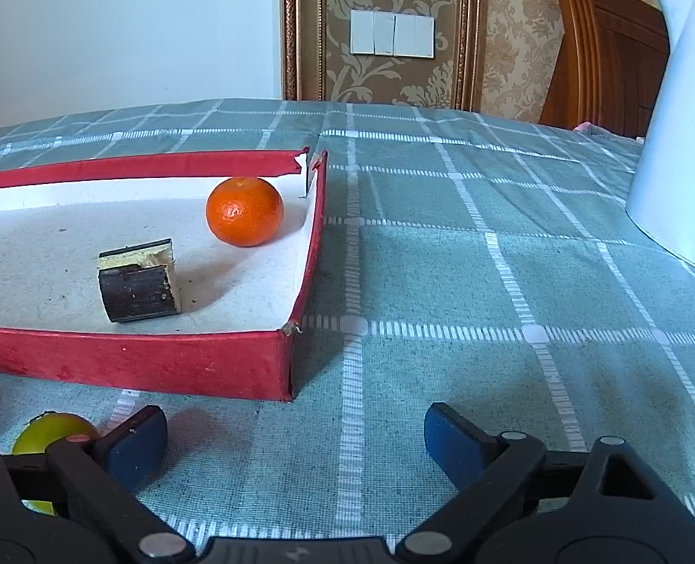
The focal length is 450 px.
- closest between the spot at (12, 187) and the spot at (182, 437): the spot at (182, 437)
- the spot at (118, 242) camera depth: 25.5 centimeters
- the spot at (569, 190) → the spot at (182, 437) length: 39.0 centimeters
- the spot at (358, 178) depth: 35.8 centimeters
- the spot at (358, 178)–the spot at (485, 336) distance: 19.4 centimeters
